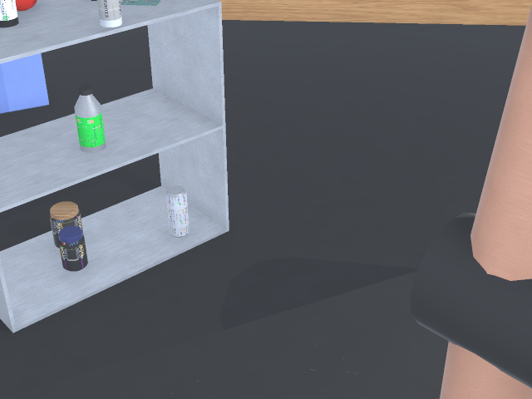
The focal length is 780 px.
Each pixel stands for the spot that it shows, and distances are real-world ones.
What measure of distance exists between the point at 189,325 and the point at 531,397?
125.6cm

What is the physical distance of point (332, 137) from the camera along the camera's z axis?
260.0cm

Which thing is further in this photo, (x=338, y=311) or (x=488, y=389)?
(x=338, y=311)

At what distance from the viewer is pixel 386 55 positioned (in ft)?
10.620

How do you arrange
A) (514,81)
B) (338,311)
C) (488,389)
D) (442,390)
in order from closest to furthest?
(514,81) < (488,389) < (442,390) < (338,311)

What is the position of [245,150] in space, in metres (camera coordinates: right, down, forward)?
(-0.066, -0.161, 2.527)

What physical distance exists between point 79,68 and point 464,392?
275.6 centimetres

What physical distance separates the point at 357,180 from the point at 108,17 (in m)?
0.996

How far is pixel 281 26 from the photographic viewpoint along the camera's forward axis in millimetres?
3550

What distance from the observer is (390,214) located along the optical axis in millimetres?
2196

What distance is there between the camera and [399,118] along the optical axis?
272.3cm

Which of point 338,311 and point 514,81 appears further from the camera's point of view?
point 338,311

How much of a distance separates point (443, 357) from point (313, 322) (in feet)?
0.480

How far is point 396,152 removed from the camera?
2509 millimetres

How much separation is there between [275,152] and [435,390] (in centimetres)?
176.5

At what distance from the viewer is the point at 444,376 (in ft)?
2.096

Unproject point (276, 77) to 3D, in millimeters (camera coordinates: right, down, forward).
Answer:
(41, -475, 3038)

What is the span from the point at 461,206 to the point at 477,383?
168.3 centimetres

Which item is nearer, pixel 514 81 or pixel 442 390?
pixel 514 81

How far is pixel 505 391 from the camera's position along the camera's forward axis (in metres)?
0.593

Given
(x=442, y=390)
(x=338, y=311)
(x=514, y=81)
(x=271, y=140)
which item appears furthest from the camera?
(x=271, y=140)

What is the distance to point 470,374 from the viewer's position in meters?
0.598

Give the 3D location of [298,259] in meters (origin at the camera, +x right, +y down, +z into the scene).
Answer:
(0.085, 0.156, 2.012)
